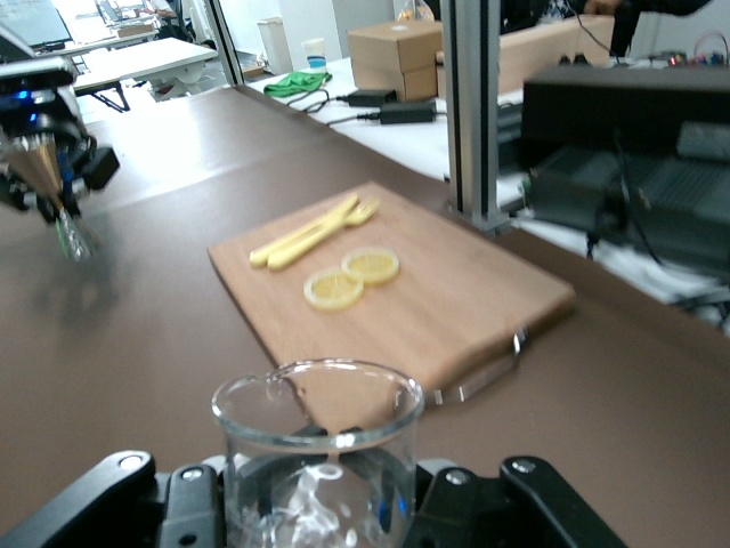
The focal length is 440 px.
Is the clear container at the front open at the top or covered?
It is open at the top, with no lid on it.
Give me the difference in range between the point at x=585, y=195 and the point at x=707, y=313, the first being farther.
10.2 cm
Of the jigger located at x=45, y=169 and the point at x=419, y=448, which has the smaller depth?
The point at x=419, y=448
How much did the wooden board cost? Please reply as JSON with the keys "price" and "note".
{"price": null, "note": "The photo can't tell me what the board cost."}
Please tell me the depth of the point at x=339, y=460 as seen from the camera.
10.2 cm
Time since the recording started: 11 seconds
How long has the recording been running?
11 seconds
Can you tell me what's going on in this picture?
A robot gripper holds a clear glass container near a wooden board with yellow utensils and lemon slices on a brown table, with another robot arm at the left and a cluttered workspace behind.
